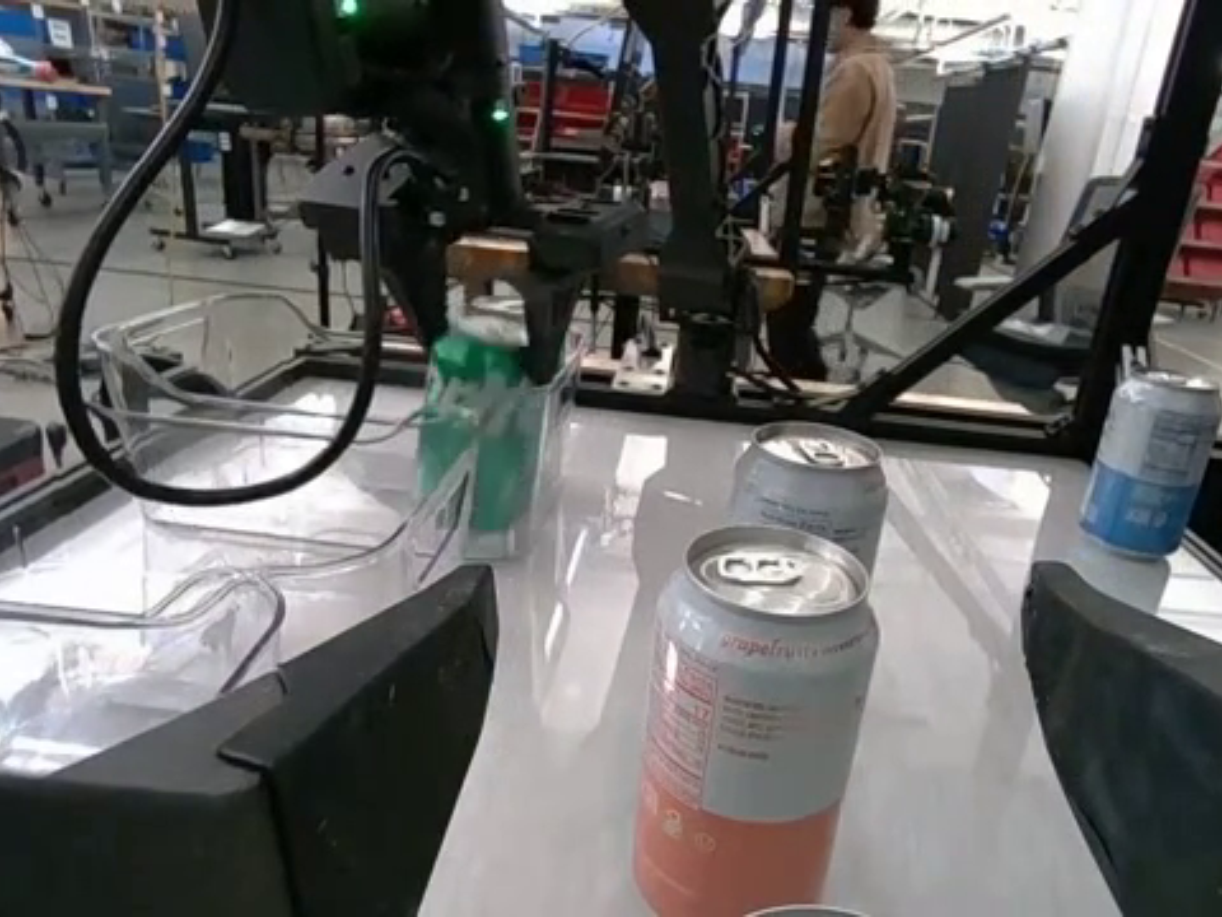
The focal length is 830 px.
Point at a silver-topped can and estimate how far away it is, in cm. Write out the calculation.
Pixel: (810, 475)
Endpoints: (742, 458), (884, 509)
Size in the image = sqrt((884 - 742)^2 + (509 - 458)^2) = 151 px
Actual size: about 6.2 cm
Depth = focal length * actual size / size in the image = 830 * 6.2 / 151 = 34.1 cm
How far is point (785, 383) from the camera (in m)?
0.800
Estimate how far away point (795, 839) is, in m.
0.245
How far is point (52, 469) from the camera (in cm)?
49.4
